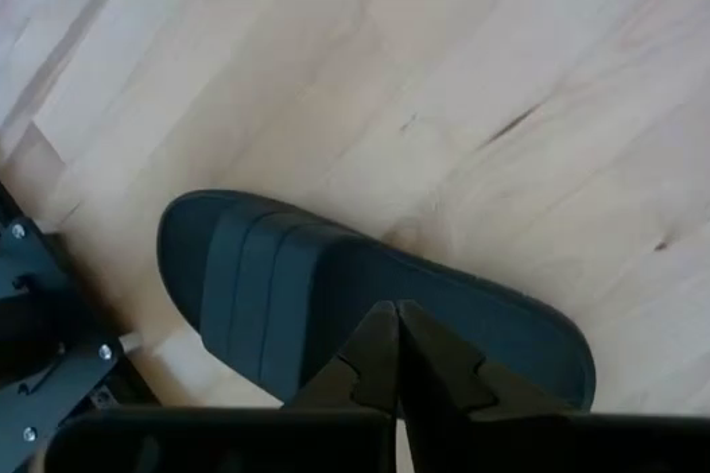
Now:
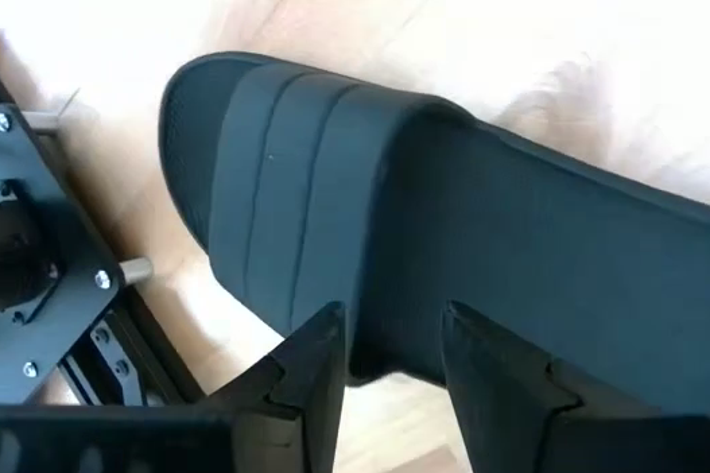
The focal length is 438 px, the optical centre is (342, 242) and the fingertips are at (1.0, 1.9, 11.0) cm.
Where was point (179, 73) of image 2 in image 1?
[173, 204]
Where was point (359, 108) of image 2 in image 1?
[300, 240]
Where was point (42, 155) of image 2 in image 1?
[53, 256]
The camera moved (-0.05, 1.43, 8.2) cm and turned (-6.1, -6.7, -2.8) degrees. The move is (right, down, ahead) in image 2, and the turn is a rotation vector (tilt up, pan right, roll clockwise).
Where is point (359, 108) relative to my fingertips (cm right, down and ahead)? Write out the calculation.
In image 1: (300, 240)
Lens distortion: small
Corrected for the turn = (300, 240) rotated by (6.1, 6.7, 2.8) degrees = (353, 192)
Disparity in y = 192 − 108 = 84 px
Pixels from centre = 192 − 242 = -50 px
Depth = (focal length × move down − pixels from centre × move ahead) / disparity = (438 × 1.43 − (-50) × 8.2) / 84 = (626.34 − (-410)) / 84 = 1036.34 / 84 = 12.3 cm
Right of the camera = (x − centre x) × depth / focal length = (359 − 342) × 12.3 / 438 = 0.5 cm
Down from the camera = (y − centre y) × depth / focal length = (108 − 242) × 12.3 / 438 = -3.8 cm
Offset = (right, down, depth) − fingertips = (0.5, -3.8, 12.3) − (1.0, 1.9, 11.0) = (-0.5, -5.7, 1.3) cm
Would the fingertips close on that exact spot? no
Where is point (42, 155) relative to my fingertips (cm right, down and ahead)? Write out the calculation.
In image 1: (53, 256)
Lens distortion: small
Corrected for the turn = (53, 256) rotated by (6.1, 6.7, 2.8) degrees = (121, 198)
Disparity in x = 121 − 42 = 79 px
Pixels from centre = 121 − 342 = -221 px
Depth = (focal length × move right − pixels from centre × move ahead) / disparity = (438 × (-0.05) − (-221) × 8.2) / 79 = (-21.9 − (-1812.2)) / 79 = 1790.3 / 79 = 22.7 cm
Right of the camera ≈ -15.7 cm
Down from the camera ≈ -4.6 cm
Offset = (right, down, depth) − fingertips = (-15.7, -4.6, 22.7) − (1.0, 1.9, 11.0) = (-16.7, -6.5, 11.7) cm
Would the fingertips close on that exact spot? no
